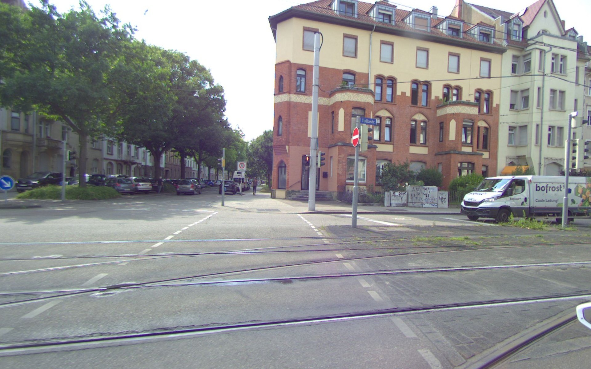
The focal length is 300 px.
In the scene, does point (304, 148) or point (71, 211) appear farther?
point (304, 148)

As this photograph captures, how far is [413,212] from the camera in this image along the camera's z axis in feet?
56.1

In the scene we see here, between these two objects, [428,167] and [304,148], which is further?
[428,167]

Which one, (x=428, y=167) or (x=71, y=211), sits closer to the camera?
(x=71, y=211)

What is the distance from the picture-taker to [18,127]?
3117cm

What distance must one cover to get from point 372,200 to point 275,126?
988 cm

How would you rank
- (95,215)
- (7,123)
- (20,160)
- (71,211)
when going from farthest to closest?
(20,160)
(7,123)
(71,211)
(95,215)

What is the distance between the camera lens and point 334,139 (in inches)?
948

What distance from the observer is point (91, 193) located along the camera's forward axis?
20.0 m

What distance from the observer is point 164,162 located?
76748 mm

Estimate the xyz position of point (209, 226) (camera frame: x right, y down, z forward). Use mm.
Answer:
(-2670, 1147, 9178)

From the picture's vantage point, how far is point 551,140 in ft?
98.5

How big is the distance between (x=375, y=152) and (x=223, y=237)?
21.4 metres

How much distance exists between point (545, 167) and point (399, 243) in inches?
1263

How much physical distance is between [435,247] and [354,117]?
15.2 feet

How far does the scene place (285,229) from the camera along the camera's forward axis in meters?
8.94

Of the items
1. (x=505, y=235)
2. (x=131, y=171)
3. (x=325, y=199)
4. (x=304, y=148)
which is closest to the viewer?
(x=505, y=235)

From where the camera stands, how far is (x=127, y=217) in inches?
422

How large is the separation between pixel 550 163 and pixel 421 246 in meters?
32.8

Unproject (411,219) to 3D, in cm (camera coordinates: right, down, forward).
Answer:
(492, 137, 1309)

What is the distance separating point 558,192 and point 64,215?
2099cm

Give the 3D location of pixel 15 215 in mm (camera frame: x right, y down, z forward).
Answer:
(-9546, 947, 10258)

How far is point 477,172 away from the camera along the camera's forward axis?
25.5 m
